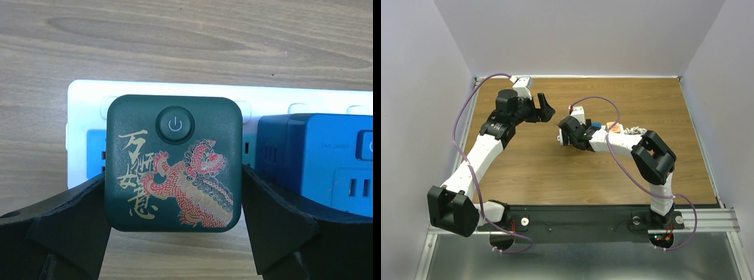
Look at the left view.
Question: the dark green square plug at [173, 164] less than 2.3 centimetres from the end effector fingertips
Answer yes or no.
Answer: no

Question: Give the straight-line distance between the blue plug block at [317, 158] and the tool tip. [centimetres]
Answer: roughly 8.1 centimetres

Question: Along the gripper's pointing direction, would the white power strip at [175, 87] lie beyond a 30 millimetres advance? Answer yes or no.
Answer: yes

